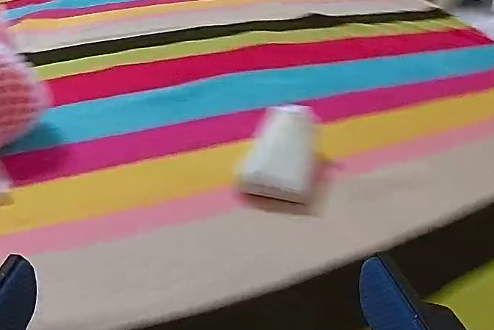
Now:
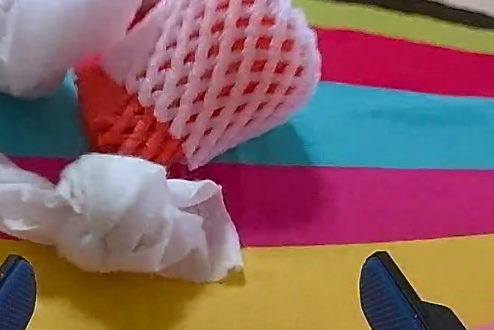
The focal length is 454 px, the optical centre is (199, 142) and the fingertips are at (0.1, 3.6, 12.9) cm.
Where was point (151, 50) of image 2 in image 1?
out of view
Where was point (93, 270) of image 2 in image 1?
out of view
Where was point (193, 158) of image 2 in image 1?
out of view
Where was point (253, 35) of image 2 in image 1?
out of view
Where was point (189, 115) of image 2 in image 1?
out of view
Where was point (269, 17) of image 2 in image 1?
[2, 74]
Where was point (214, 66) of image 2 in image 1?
out of view
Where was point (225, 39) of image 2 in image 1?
out of view
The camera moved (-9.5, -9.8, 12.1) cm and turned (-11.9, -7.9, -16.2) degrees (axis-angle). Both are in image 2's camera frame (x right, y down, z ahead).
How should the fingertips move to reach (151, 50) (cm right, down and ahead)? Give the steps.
Match in image 1: out of view, so can't triangulate
Depth by eye ≈ 16.9 cm
Right of the camera = (x − centre x) × depth / focal length = (151 − 199) × 16.9 / 454 = -1.8 cm
Down from the camera = (y − centre y) × depth / focal length = (50 − 142) × 16.9 / 454 = -3.4 cm
From the fingertips = (right, down, depth) − fingertips = (-1.8, -3.4, 16.9) − (0.1, 3.6, 12.9) = (-1.9, -7.0, 4.0) cm
Would closing now pinch that exact spot? no
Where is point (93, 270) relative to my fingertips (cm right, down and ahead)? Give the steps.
Match in image 1: out of view, so can't triangulate
Depth by eye ≈ 14.1 cm
Right of the camera ≈ -3.5 cm
Down from the camera ≈ 4.2 cm
From the fingertips = (right, down, depth) − fingertips = (-3.5, 4.2, 14.1) − (0.1, 3.6, 12.9) = (-3.6, 0.6, 1.2) cm
Would closing now pinch that exact spot? maybe
